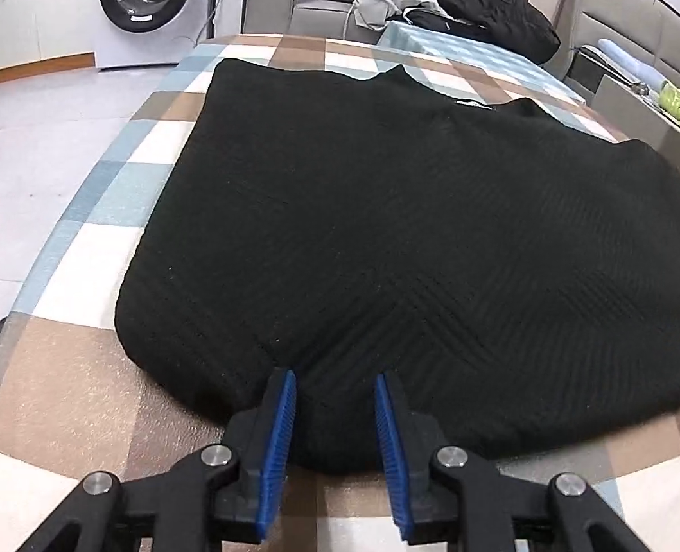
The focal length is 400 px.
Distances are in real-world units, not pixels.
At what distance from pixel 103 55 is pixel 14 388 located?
228.0cm

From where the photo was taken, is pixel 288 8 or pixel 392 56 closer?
pixel 392 56

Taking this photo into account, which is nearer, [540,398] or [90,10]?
[540,398]

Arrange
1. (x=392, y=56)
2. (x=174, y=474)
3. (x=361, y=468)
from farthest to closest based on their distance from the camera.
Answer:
1. (x=392, y=56)
2. (x=361, y=468)
3. (x=174, y=474)

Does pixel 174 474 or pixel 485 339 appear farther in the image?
pixel 485 339

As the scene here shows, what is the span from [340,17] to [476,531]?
1.920m

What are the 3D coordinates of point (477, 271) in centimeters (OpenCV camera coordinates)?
(7.4, -0.3, 20.5)

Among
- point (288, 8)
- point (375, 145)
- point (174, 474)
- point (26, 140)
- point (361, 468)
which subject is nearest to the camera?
point (174, 474)

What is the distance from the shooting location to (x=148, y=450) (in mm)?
129

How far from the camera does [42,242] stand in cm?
90.1

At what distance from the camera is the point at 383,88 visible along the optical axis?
14.27 inches

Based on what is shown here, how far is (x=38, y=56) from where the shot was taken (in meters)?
1.492

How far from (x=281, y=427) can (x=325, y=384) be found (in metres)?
0.052

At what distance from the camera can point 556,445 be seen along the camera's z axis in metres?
0.151

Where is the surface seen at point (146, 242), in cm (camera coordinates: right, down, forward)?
(-9.3, -1.6, 17.5)

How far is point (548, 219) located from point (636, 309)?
0.093m

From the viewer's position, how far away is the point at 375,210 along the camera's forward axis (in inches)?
8.86

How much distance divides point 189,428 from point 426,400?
0.095m

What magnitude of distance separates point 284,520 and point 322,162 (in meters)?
0.211

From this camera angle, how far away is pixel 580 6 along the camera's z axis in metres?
1.725

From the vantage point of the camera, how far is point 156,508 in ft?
0.206

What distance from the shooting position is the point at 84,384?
0.465 ft

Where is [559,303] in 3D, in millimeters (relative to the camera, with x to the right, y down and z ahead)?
(125, 15, 200)
